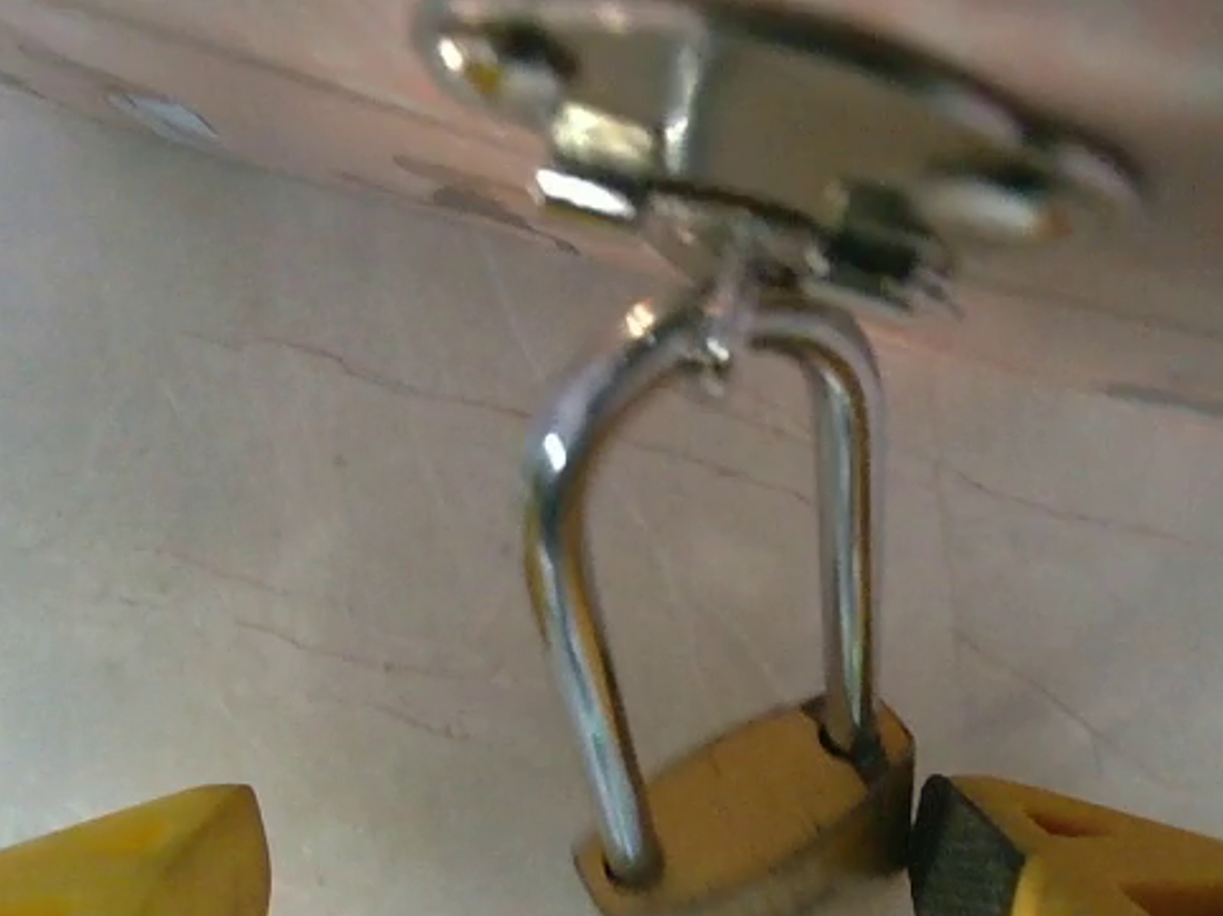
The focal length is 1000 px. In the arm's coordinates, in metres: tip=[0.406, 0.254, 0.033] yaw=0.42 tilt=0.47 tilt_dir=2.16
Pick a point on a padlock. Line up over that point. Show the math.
Padlock: pixel (734, 871)
Going straight down, the gripper lands at: (590, 838)
Offset right in the picture: about 0.013 m
Offset up in the picture: about -0.001 m
Picture right, in the arm's axes = (cos(yaw), sin(yaw)) = (cos(0.42), sin(0.42)) = (0.913, 0.408)
Picture up, in the arm's axes = (-sin(yaw), cos(yaw)) = (-0.408, 0.913)
Move = offset right * picture right + offset up * picture up = 0.013 * (0.913, 0.408) + (-0.001) * (-0.408, 0.913) = (0.012, 0.004) m
Target = tip + move = (0.406, 0.254) + (0.012, 0.004) = (0.418, 0.258) m
Distance to move = sqrt(0.012^2 + 0.004^2) = 0.013 m
Lined up to begin with (within 0.02 m)? 0.013 < 0.02, so yes
